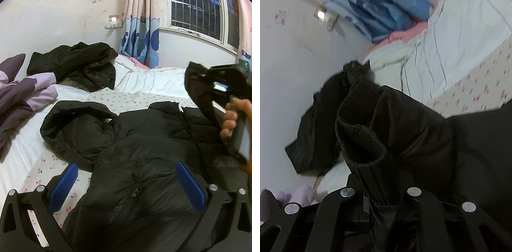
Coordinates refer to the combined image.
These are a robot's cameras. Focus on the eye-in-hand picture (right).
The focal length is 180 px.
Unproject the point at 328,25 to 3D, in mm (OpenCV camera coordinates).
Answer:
(-341, -594, 907)

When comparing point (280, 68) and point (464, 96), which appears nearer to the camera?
point (464, 96)

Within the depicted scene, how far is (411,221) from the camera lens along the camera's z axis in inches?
2.88

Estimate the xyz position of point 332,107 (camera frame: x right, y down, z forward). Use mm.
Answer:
(-178, -60, 580)

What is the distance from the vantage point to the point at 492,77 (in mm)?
314

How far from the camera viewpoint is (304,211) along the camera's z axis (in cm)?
7.0

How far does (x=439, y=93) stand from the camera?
0.469 m

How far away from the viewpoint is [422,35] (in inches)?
25.17

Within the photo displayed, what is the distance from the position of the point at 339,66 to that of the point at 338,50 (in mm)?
123

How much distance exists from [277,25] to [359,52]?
2.163 feet

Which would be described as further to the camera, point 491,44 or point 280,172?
point 280,172

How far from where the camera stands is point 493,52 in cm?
33.2

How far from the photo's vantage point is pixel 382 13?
0.697 meters

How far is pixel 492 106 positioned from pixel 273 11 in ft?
4.461

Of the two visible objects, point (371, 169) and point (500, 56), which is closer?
point (371, 169)

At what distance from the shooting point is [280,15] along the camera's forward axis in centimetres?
88.7

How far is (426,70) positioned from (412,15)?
1.074 feet

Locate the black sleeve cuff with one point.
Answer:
(365, 137)
